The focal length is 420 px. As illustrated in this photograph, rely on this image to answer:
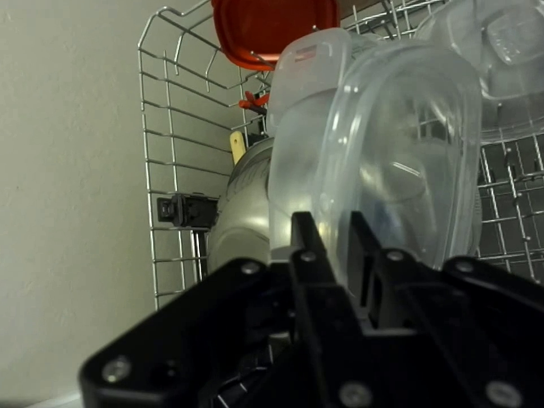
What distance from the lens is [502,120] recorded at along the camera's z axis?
0.444 metres

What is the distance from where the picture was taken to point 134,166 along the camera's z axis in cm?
62.7

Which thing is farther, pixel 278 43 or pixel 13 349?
pixel 278 43

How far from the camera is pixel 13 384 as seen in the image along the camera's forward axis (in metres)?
0.458

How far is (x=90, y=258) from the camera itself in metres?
0.556

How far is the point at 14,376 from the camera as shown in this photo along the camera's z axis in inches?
18.08

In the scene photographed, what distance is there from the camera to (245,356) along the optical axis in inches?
4.66

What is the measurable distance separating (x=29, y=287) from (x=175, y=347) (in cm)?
48.7

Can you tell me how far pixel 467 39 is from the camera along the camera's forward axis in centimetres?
45.3

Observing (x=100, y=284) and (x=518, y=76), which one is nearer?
(x=518, y=76)

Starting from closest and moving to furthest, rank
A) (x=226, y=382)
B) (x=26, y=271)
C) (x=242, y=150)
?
(x=226, y=382) < (x=26, y=271) < (x=242, y=150)

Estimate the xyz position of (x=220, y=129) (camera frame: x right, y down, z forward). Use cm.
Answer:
(-8.6, -12.4, 68.8)

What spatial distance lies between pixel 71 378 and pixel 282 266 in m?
0.499

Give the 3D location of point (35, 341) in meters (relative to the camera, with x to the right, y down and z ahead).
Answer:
(-0.281, 0.164, 0.484)

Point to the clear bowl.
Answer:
[403, 153]

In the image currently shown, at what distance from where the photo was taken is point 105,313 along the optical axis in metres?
0.564

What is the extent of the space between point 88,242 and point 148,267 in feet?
0.335

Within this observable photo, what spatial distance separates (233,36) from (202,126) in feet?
0.493
